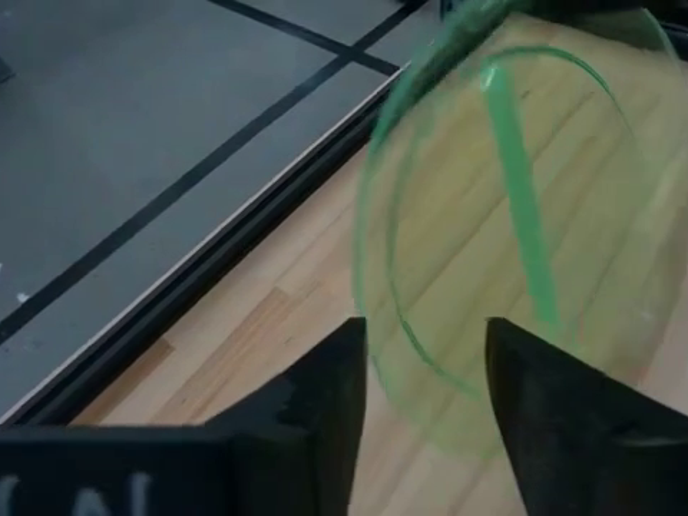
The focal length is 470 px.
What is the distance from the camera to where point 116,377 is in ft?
1.074

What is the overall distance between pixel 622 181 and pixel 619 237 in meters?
0.057

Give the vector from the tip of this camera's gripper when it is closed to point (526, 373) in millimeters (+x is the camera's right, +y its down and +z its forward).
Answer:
(11, 0, -30)

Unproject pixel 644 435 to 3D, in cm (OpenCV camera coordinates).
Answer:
(3.7, 2.2, 5.4)

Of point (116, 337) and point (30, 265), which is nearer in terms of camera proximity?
point (116, 337)

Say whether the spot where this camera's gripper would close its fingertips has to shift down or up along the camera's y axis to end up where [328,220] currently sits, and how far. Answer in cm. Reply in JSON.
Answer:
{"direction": "up", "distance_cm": 5.1}

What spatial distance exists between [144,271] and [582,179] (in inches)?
55.20

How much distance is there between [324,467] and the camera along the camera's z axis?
0.064m

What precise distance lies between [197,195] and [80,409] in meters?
1.417

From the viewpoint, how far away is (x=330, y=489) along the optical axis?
0.069m

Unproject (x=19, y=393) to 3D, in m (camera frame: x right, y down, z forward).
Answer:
(-0.861, 0.362, 1.320)

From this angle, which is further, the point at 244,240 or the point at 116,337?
the point at 244,240

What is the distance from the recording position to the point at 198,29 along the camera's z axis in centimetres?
233.5

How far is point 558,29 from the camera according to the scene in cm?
46.8

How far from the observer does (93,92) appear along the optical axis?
6.999 feet

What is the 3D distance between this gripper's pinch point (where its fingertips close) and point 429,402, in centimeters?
18.9

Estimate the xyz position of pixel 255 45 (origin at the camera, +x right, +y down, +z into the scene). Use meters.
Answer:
(-0.397, -0.973, 2.179)

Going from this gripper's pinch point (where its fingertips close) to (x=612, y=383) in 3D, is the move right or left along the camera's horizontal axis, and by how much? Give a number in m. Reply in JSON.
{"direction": "right", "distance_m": 0.021}

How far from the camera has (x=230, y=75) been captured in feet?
6.785

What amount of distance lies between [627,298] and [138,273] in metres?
1.458

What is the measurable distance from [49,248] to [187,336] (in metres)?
1.541

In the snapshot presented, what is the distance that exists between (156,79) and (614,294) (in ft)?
7.335

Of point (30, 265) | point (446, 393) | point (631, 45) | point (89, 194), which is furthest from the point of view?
point (89, 194)

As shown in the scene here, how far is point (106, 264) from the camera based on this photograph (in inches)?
60.69

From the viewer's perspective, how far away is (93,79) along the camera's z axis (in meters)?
2.196

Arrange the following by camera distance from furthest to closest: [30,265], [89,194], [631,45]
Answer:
[89,194]
[30,265]
[631,45]

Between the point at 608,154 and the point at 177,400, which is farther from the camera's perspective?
the point at 608,154
